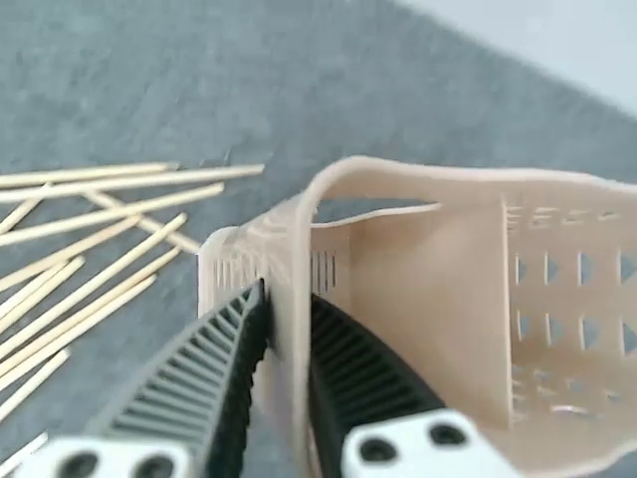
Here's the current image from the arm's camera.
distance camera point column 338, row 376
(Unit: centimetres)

9.6 centimetres.

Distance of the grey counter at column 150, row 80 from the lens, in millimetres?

286 millimetres.

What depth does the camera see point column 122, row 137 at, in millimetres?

275 millimetres.

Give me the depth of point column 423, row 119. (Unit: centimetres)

35.0 centimetres.

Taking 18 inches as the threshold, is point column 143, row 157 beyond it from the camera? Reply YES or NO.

NO.

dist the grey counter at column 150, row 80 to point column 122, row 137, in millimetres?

43 millimetres.

